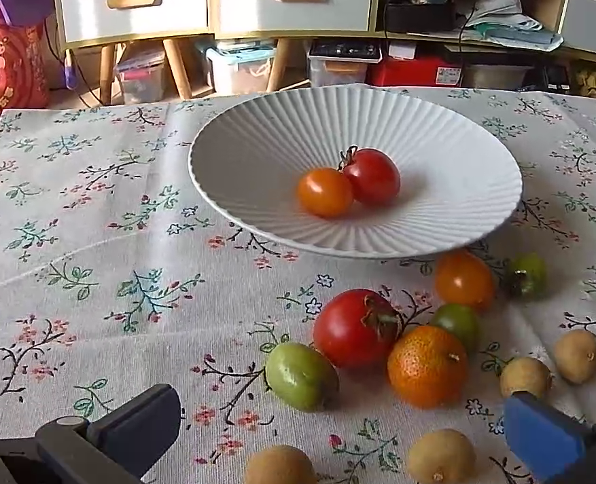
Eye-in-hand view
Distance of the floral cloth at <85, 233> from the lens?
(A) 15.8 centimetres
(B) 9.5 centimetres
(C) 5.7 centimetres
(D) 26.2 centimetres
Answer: (D) 26.2 centimetres
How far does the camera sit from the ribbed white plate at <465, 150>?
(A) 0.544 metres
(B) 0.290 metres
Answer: (B) 0.290 metres
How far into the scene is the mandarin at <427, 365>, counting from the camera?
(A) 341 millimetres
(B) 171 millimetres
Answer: (B) 171 millimetres
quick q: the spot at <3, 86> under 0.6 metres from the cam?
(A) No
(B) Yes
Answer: (A) No
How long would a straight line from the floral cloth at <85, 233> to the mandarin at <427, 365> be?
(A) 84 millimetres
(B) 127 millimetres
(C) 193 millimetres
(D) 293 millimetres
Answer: (C) 193 millimetres
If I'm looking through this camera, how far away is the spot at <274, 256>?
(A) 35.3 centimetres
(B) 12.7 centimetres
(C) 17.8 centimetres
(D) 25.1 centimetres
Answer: (D) 25.1 centimetres
